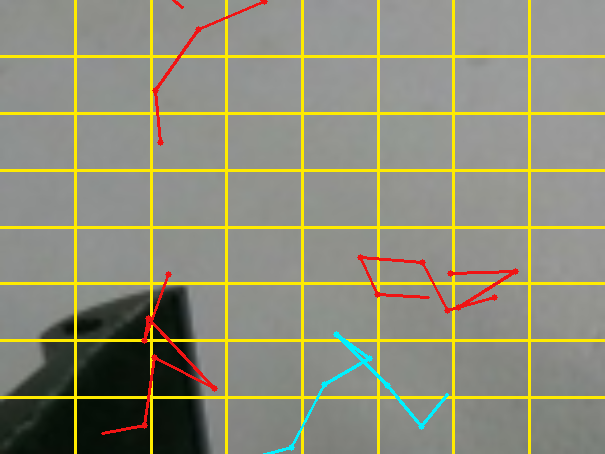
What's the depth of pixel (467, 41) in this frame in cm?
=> Approx. 17.8 centimetres.
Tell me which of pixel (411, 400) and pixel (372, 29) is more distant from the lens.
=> Pixel (372, 29).
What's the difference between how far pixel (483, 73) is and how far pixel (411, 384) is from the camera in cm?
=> Approx. 3.5 centimetres.
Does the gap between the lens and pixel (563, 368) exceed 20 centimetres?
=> No.
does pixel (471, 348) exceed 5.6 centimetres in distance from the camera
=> Yes.
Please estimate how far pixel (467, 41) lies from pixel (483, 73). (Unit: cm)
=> Approx. 0.9 centimetres.
